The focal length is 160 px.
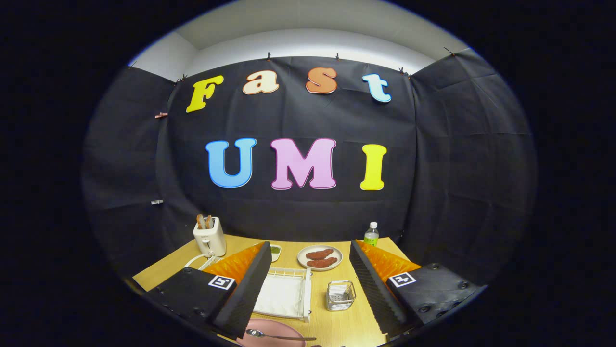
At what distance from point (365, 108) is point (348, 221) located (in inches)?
29.81

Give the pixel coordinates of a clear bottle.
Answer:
(370, 233)

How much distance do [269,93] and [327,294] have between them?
105.2cm

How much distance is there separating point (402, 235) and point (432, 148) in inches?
27.94

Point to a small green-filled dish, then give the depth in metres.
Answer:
(275, 250), 0.647 metres

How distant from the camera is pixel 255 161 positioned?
0.773 meters

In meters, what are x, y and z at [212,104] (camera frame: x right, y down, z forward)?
(-0.606, -0.530, 0.715)

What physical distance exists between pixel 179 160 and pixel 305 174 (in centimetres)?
81.5

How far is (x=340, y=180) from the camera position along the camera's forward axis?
82.0 centimetres

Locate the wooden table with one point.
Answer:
[337,327]

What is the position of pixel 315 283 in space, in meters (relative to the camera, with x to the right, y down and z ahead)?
(0.014, 0.425, 0.450)

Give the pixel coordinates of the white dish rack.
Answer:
(288, 294)

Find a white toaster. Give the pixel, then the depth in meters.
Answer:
(210, 235), 0.519 meters

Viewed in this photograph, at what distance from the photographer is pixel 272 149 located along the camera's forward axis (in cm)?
77.5

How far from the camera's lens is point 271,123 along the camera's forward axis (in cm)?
76.1

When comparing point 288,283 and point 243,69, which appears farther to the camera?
point 243,69

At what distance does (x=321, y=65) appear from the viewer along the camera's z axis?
2.431 ft

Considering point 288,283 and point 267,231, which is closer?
point 288,283

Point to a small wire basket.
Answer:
(340, 295)

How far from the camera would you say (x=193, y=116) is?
0.708m

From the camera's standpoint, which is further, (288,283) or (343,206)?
(343,206)

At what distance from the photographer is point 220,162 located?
0.754 m

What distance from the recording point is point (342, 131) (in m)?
0.796
